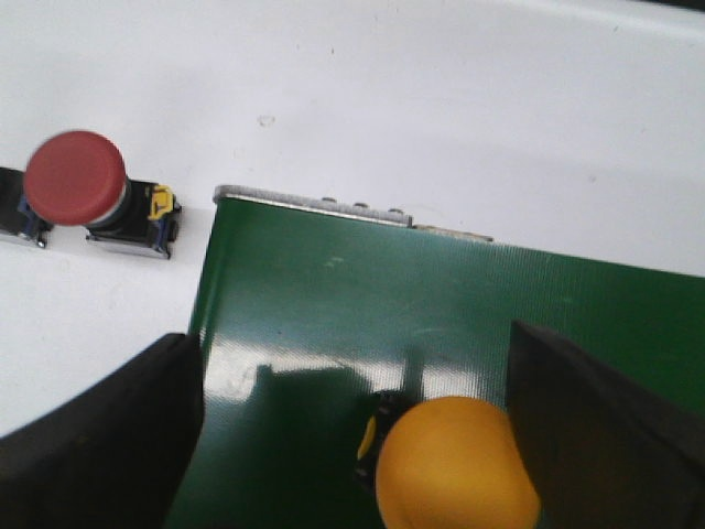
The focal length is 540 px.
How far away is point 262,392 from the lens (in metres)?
0.197

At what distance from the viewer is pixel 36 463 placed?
0.212ft

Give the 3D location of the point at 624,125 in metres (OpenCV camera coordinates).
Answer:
(0.153, -0.065, 0.307)

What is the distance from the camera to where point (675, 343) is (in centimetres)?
20.6

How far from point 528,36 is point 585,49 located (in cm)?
3.4

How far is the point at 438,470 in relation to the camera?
0.393ft

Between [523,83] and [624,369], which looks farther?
[523,83]

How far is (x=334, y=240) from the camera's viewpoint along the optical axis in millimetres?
211

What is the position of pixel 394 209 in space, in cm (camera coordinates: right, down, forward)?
(2.2, -1.6, 28.9)

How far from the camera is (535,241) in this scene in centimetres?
28.7

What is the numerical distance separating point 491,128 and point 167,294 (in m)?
0.196

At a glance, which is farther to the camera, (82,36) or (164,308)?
(82,36)

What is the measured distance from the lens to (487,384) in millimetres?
201

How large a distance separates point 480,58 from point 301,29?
10.6cm

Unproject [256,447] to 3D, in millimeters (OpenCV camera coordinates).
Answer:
(-34, 74, 192)

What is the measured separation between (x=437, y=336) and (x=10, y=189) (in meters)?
0.198

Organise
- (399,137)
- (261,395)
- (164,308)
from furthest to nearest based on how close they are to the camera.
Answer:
(399,137)
(164,308)
(261,395)

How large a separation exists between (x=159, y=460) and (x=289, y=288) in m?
0.114

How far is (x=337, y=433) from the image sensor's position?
19.5 centimetres

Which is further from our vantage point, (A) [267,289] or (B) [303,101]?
(B) [303,101]

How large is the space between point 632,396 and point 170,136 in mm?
268

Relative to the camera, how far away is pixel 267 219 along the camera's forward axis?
0.212 metres

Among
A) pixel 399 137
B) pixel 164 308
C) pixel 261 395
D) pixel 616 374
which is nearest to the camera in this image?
pixel 616 374
